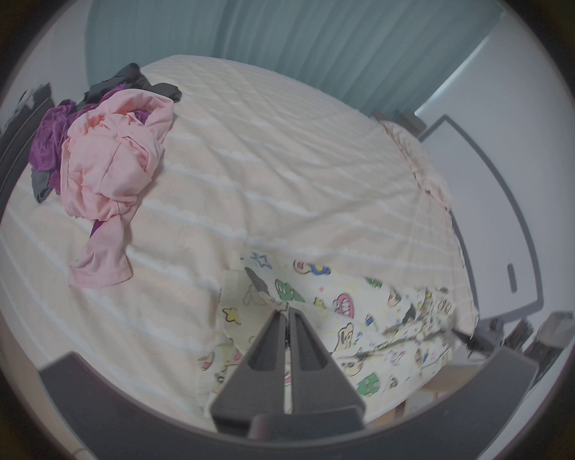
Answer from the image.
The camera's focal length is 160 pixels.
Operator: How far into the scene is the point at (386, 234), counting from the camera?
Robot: I'd say 326 mm.
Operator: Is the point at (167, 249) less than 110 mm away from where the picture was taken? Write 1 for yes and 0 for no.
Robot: 0
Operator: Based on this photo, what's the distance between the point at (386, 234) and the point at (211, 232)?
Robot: ~359 mm
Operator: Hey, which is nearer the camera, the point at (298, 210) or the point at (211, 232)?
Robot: The point at (211, 232) is in front.
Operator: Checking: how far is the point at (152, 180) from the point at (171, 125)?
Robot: Just about 158 mm.
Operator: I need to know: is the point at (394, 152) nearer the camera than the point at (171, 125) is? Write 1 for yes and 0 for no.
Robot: 0
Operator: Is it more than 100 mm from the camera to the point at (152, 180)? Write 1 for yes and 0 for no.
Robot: 1
